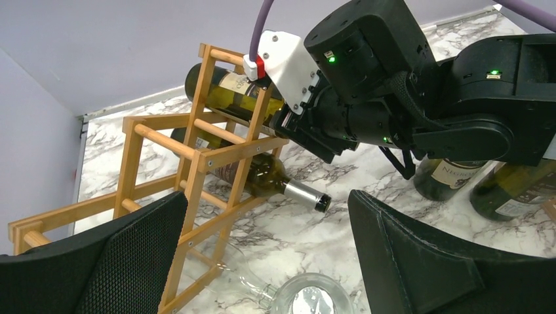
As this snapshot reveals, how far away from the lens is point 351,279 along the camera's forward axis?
0.44m

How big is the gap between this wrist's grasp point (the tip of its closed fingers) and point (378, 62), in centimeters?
12.6

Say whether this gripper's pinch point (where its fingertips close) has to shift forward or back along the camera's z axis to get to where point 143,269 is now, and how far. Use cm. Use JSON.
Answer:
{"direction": "back", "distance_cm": 4.7}

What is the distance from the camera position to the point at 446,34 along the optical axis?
2.394 feet

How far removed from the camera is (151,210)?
110mm

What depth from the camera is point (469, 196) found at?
0.49 m

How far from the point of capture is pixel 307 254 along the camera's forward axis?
46.5 cm

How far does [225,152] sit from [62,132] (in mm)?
541

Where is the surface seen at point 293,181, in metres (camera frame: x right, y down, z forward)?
(0.020, 0.033, 0.437)

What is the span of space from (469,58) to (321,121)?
0.14m

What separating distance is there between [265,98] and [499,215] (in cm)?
40.7

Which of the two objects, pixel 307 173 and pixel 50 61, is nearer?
pixel 307 173

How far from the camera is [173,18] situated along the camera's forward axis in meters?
0.58

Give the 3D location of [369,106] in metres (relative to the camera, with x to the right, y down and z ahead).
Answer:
(0.075, -0.045, 0.240)

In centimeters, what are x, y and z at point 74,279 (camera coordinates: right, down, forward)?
(-5.0, 2.9, 6.7)

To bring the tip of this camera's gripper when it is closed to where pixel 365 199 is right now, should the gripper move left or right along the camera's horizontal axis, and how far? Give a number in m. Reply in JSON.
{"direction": "right", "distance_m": 0.045}

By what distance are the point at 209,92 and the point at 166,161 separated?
0.23 metres

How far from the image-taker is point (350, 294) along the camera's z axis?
16.88 inches

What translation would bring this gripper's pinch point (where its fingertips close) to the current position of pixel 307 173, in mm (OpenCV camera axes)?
(59, 6, 398)

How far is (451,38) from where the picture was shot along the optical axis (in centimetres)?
71.9

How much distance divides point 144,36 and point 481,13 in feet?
2.83

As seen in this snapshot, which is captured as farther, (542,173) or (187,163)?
(187,163)

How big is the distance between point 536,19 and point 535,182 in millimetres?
596

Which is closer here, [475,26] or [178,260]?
[178,260]

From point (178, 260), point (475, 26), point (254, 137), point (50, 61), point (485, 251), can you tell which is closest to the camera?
point (485, 251)

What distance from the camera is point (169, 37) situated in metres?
0.61

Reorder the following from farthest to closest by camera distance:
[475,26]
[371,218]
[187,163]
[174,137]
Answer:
[475,26] → [174,137] → [187,163] → [371,218]
